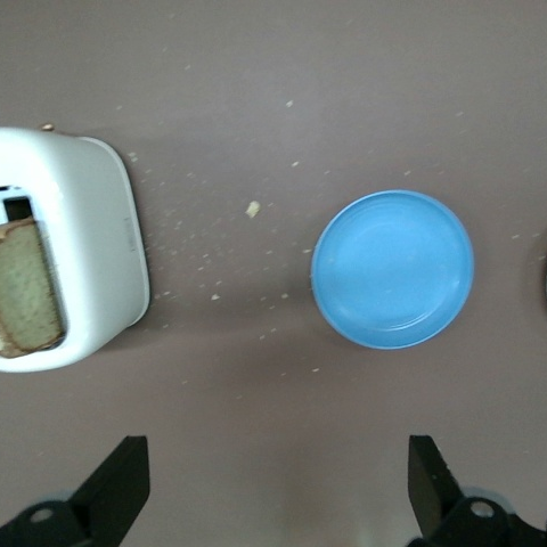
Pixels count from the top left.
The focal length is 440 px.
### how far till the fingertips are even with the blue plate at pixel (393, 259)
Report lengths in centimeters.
40 cm

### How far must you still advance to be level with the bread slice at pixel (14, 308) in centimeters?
19 cm

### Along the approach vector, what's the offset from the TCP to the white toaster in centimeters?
22 cm

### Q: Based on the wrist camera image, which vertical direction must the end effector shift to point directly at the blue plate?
Up

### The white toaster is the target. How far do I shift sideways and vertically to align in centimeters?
25 cm to the left; 13 cm up

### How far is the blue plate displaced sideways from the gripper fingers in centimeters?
12 cm to the right

